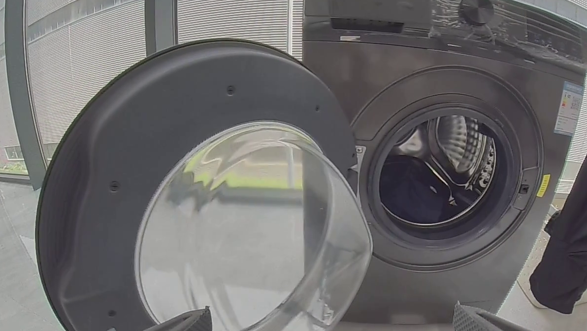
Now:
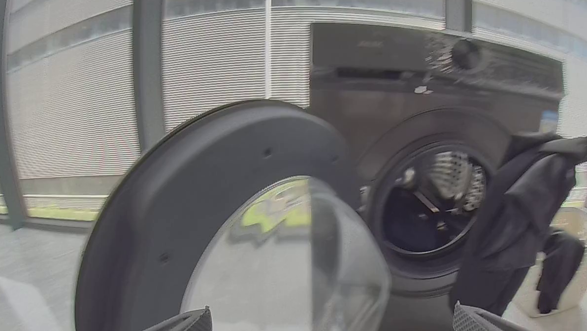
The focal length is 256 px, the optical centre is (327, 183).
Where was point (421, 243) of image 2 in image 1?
[425, 215]
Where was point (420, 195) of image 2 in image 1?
[432, 165]
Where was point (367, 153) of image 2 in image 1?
[365, 111]
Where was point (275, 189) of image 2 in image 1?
[242, 130]
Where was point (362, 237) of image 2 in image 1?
[343, 193]
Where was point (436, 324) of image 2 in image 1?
[439, 303]
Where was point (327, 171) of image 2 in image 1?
[309, 120]
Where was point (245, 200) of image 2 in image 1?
[207, 138]
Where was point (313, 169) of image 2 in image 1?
[290, 116]
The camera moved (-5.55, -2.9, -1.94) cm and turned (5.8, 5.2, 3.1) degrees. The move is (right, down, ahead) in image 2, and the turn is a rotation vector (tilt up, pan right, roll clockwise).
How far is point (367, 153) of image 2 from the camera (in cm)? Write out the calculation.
Same point in image 1: (365, 111)
Lens distortion: small
With the camera's turn undone = (365, 111) rotated by (-5.8, -5.2, -3.1) degrees = (338, 138)
Disparity in x = 338 - 367 = -29 px
Pixels from centre = 338 - 327 = 11 px
Depth = (focal length * move right - pixels from centre * move ahead) / disparity = (256 * (-5.55) - 11 * (-1.94)) / (-29) = (-1420.8 - (-21.34)) / (-29) = -1399.46 / (-29) = 48.3 cm
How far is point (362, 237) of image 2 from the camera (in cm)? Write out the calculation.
Same point in image 1: (343, 193)
Lens distortion: small
With the camera's turn undone = (343, 193) rotated by (-5.8, -5.2, -3.1) degrees = (321, 219)
Disparity in x = 321 - 362 = -41 px
Pixels from centre = 321 - 327 = -6 px
Depth = (focal length * move right - pixels from centre * move ahead) / disparity = (256 * (-5.55) - (-6) * (-1.94)) / (-41) = (-1420.8 - 11.64) / (-41) = -1432.44 / (-41) = 34.9 cm
